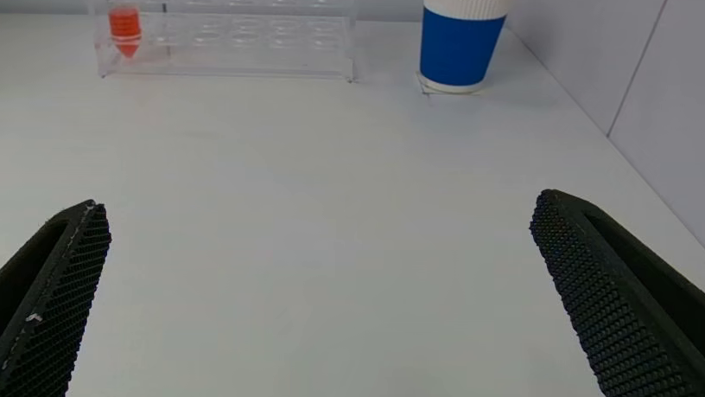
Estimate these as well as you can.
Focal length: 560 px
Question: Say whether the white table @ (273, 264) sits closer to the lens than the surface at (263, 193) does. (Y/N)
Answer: Y.

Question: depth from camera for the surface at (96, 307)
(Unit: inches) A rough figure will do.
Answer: Approx. 11 inches.

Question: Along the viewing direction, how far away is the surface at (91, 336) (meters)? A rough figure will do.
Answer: Approx. 0.26 meters.

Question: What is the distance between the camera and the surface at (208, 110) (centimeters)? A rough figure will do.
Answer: Approx. 46 centimeters.

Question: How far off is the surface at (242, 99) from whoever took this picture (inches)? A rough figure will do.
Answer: Approx. 19 inches.

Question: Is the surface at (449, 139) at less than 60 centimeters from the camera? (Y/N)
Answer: Y.

